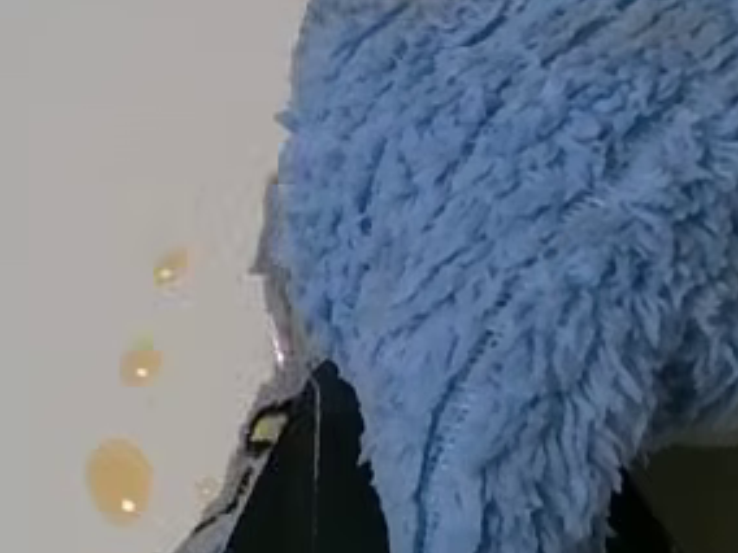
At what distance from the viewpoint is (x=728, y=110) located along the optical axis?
9.1 centimetres

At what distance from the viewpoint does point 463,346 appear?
0.09 meters

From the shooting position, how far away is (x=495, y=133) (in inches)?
3.64

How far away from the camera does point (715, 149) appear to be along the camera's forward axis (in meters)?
0.09

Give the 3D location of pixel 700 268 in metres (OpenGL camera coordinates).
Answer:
(0.028, 0.001, -0.088)

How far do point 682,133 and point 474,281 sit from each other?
2.3 cm

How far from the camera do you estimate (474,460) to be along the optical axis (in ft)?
0.26

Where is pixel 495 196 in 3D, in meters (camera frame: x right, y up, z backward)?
(0.011, 0.007, -0.090)

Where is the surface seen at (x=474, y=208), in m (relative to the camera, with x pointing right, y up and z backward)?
(0.009, 0.006, -0.090)

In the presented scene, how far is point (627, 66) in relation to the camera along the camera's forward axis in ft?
0.30

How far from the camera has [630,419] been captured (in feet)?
0.27

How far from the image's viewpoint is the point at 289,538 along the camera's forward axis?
0.09 metres

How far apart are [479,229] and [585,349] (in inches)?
0.55

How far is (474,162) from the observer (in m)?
0.09
